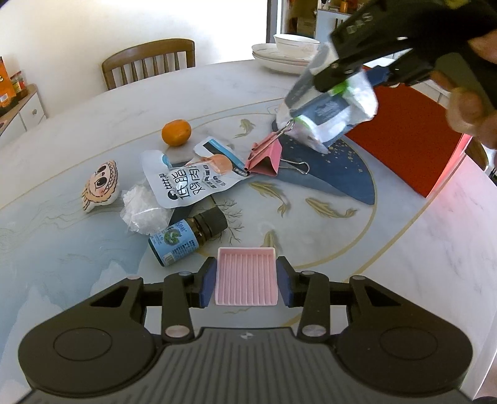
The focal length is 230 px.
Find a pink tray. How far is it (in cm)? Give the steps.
Pixel: (246, 277)
Opposite edges: (246, 247), (246, 306)
Size in the image = 306 - 247 = 59 px
Real size: about 3.8 cm
Depth = focal length * real size / size in the image = 230 * 3.8 / 59 = 14.8 cm
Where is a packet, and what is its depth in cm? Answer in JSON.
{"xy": [329, 115], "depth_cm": 19.2}
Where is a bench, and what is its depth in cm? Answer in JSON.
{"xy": [435, 248], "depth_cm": 17.7}
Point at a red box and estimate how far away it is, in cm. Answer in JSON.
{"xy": [404, 140], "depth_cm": 21.8}
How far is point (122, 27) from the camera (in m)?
0.716
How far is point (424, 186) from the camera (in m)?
0.214
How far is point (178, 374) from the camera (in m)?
0.042
